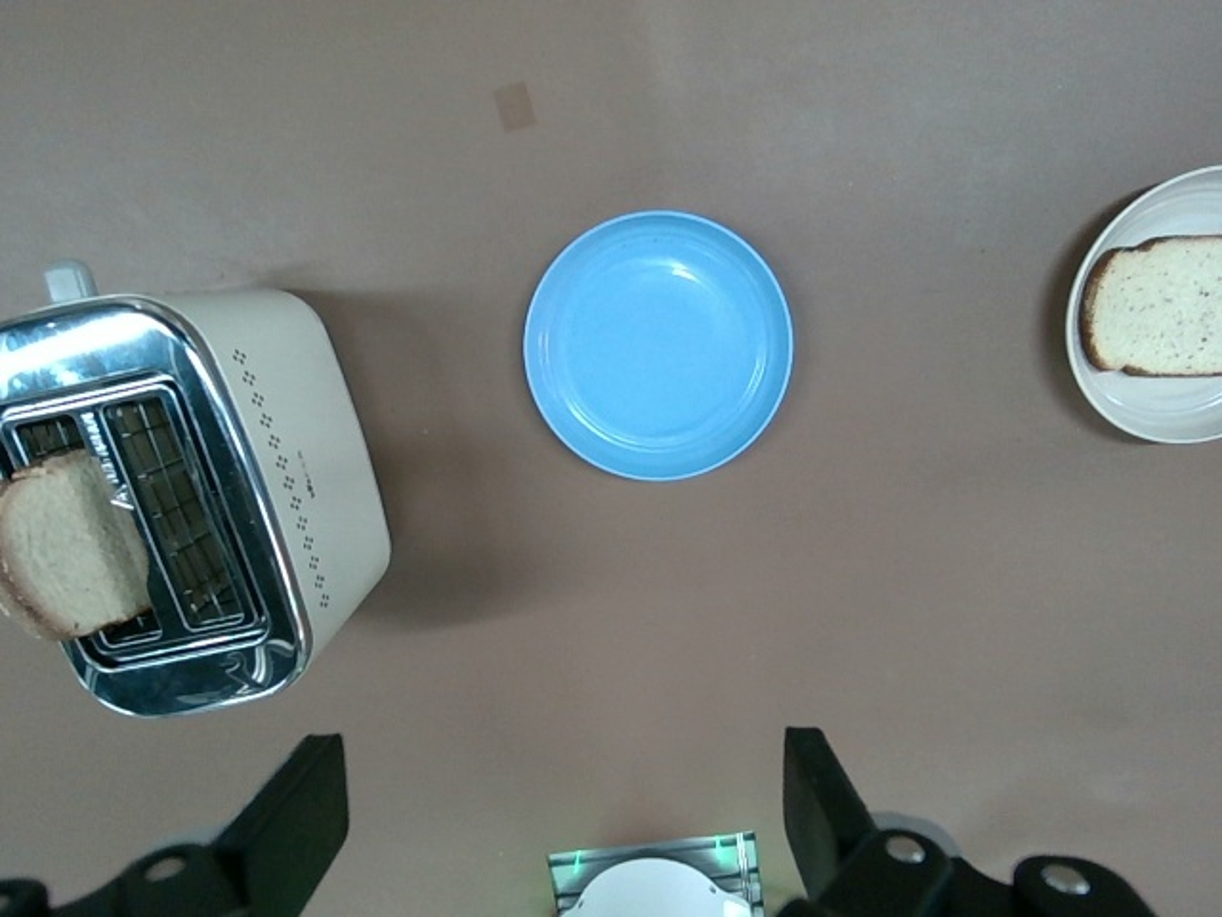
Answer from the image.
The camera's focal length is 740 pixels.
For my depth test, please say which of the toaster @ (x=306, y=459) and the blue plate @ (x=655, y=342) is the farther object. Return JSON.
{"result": "blue plate"}
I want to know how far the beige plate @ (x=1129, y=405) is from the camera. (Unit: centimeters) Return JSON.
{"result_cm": 56}
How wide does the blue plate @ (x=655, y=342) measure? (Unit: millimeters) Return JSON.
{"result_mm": 199}
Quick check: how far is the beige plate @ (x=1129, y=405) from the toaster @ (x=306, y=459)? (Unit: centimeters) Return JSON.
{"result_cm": 60}
